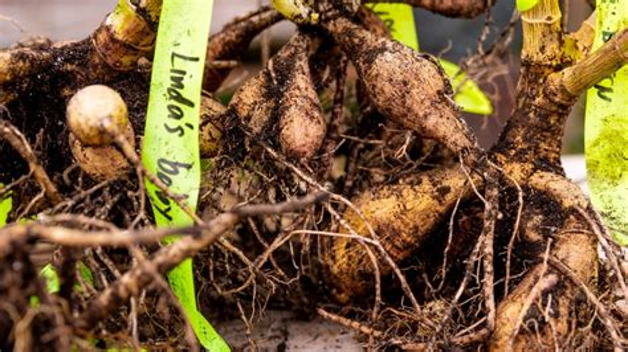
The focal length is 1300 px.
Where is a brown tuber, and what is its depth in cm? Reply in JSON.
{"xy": [404, 85], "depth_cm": 70.9}
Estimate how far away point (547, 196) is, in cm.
71.0
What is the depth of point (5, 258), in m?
0.561
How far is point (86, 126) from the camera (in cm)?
64.1
